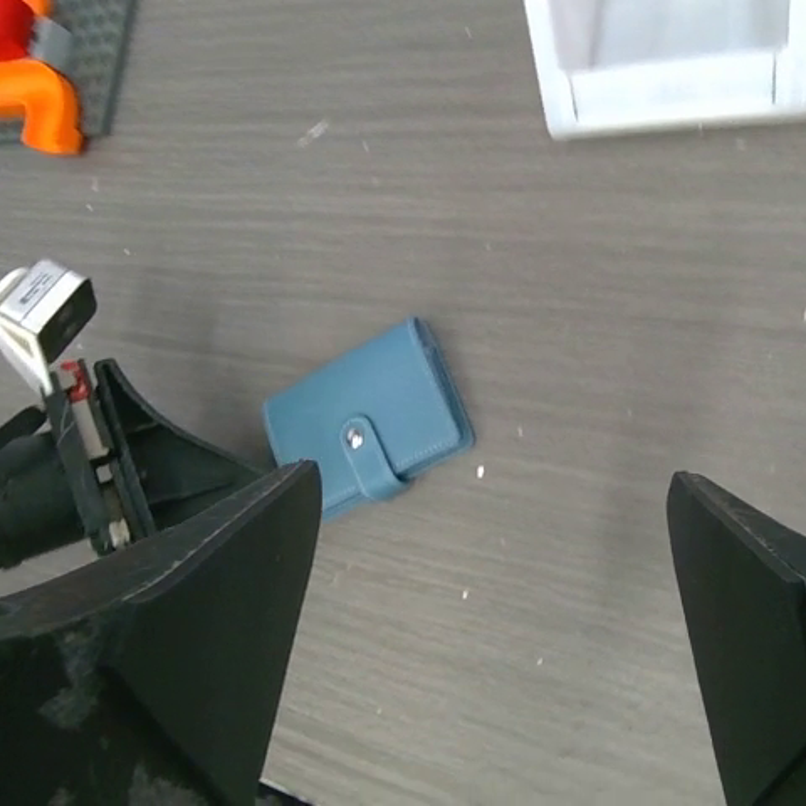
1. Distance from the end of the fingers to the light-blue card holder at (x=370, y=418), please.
Around 233 millimetres to the light-blue card holder at (x=370, y=418).
